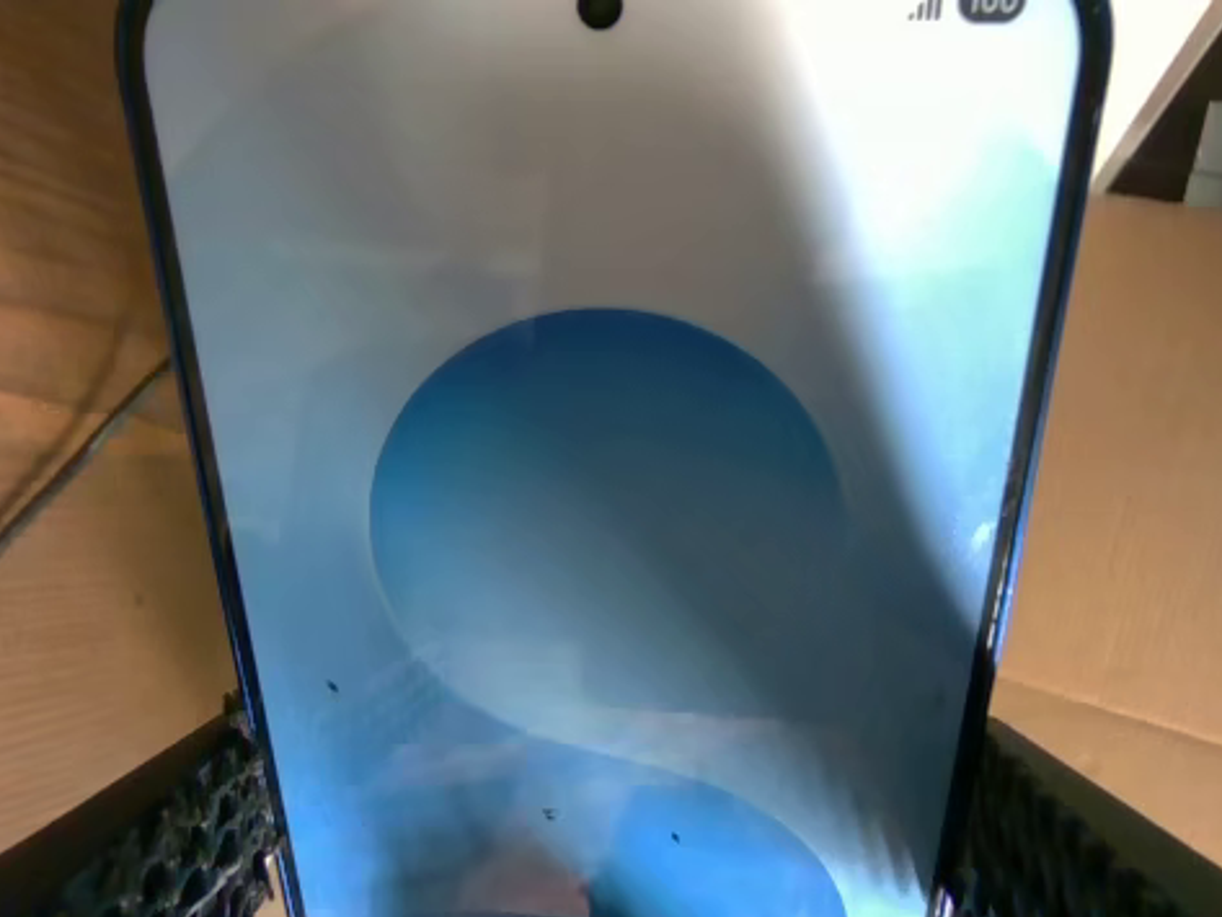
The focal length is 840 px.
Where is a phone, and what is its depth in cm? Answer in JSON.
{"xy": [613, 257], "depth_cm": 6.7}
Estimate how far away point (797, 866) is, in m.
0.088
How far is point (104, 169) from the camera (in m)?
0.270
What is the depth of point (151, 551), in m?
0.328
